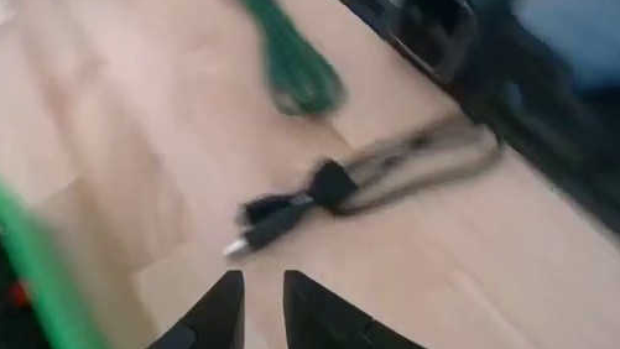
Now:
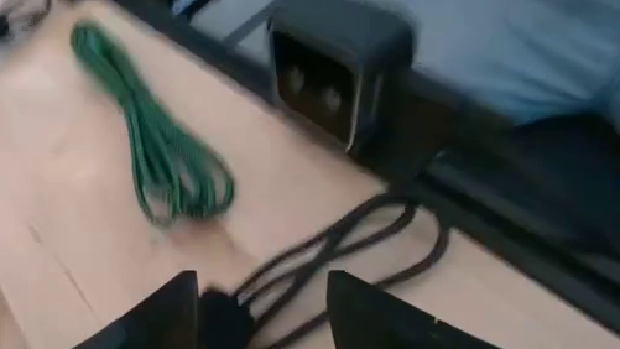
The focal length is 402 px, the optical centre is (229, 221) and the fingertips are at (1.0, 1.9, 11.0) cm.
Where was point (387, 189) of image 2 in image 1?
[463, 112]
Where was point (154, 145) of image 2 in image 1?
[285, 56]
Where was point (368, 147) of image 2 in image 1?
[458, 81]
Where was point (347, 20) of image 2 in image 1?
out of view
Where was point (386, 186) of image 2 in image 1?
[462, 109]
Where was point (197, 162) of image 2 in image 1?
[317, 73]
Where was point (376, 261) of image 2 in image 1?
[442, 161]
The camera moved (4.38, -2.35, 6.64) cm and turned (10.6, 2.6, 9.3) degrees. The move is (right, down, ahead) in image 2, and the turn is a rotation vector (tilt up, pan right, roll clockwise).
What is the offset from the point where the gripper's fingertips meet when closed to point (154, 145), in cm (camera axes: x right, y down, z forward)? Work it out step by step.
In image 1: (285, 56)
Lens distortion: small
Corrected for the turn = (285, 56) rotated by (-10.6, -2.6, -9.3) degrees = (244, 133)
Shift in x = 244 − 154 = 90 px
Pixels from centre = 244 − 229 = 15 px
Depth = (focal length × move right − pixels from centre × move ahead) ÷ shift = (402 × 4.38 − 15 × 6.64) ÷ 90 = (1760.76 − 99.6) ÷ 90 = 1661.16 ÷ 90 = 18.5 cm
Right of the camera = (x − centre x) × depth ÷ focal length = (154 − 229) × 18.5 ÷ 402 = -3.5 cm
Down from the camera = (y − centre y) × depth ÷ focal length = (145 − 221) × 18.5 ÷ 402 = -3.5 cm
From the fingertips = (right, down, depth) − fingertips = (-3.5, -3.5, 18.5) − (1.0, 1.9, 11.0) = (-4.5, -5.4, 7.5) cm
Between the fingers? no
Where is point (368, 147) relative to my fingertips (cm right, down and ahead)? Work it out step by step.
In image 1: (458, 81)
Lens distortion: small, but the point shifts too little to triangulate reliably
Estimated depth ≈ 15.8 cm
Right of the camera = (x − centre x) × depth ÷ focal length = (368 − 229) × 15.8 ÷ 402 = 5.5 cm
Down from the camera = (y − centre y) × depth ÷ focal length = (147 − 221) × 15.8 ÷ 402 = -2.9 cm
From the fingertips = (right, down, depth) − fingertips = (5.5, -2.9, 15.8) − (1.0, 1.9, 11.0) = (4.5, -4.8, 4.8) cm
Between the fingers? no
